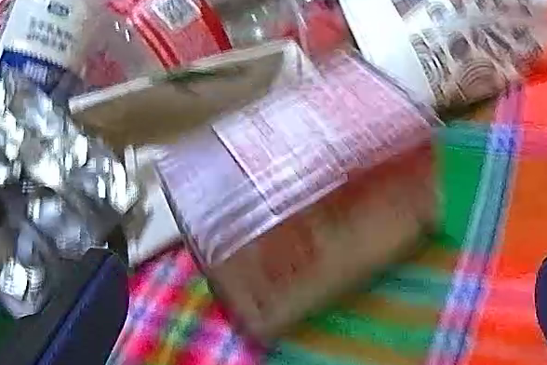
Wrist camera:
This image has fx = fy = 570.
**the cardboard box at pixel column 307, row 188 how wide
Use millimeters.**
roughly 72 mm

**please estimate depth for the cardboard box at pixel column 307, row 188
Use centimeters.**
It's about 13.9 cm away.

